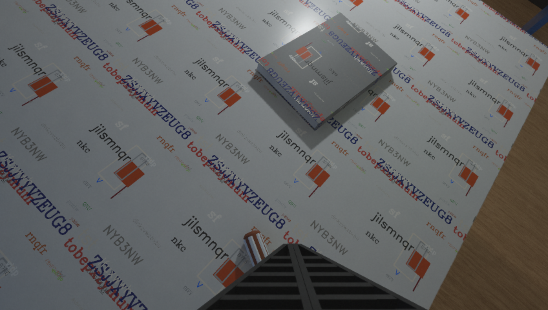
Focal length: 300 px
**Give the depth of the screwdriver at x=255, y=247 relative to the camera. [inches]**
About 12.6 in

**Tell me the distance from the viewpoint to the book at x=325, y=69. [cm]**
About 44.5 cm

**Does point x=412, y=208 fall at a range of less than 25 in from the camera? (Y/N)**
Y

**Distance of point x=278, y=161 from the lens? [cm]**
About 39.1 cm

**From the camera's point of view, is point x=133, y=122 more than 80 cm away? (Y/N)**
N

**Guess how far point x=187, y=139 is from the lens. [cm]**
About 38.0 cm

